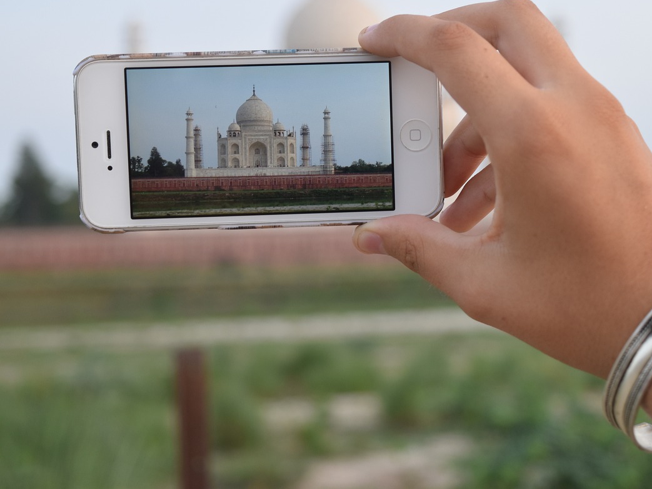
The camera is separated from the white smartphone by 40.1 cm.
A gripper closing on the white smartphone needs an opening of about 6.1 cm.
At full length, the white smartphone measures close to 12.6 cm.
